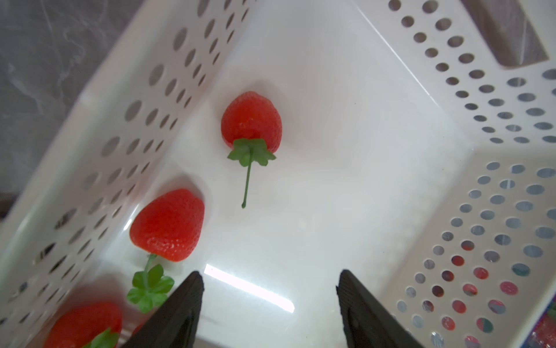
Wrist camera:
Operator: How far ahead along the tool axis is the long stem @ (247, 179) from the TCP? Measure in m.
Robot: 0.065 meters
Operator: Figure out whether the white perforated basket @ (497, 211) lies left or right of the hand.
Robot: right
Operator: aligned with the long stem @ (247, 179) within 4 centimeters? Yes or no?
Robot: yes
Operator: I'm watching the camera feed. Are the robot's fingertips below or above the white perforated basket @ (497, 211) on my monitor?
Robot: below
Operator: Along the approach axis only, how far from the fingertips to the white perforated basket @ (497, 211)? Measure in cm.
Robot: 6.5 centimeters
